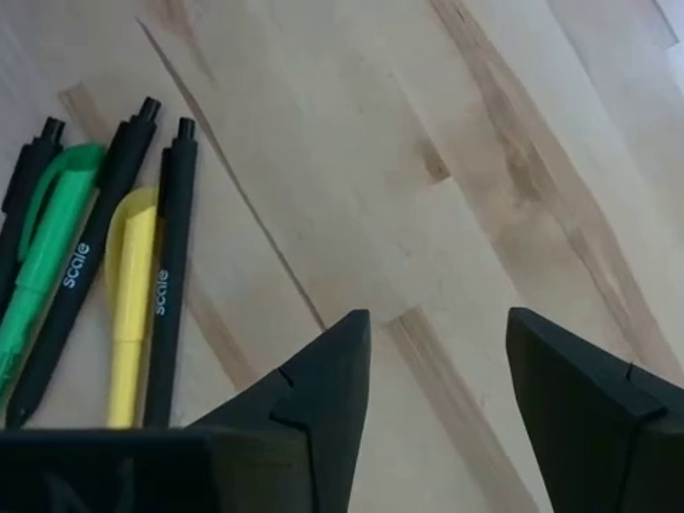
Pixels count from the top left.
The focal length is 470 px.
Left/right offset of the yellow pen at column 137, row 220 with respect to the end effector?
A. 11.9 cm left B. 11.9 cm right
Answer: A
How far would the fingers have to move in a straight line to touch the black pen at column 124, row 158?
A. 28.0 cm B. 16.0 cm
Answer: B
How far forward is the green pen at column 73, row 166, measured from the fingertips along where the gripper points?
A. 8.9 cm B. 17.0 cm
Answer: A
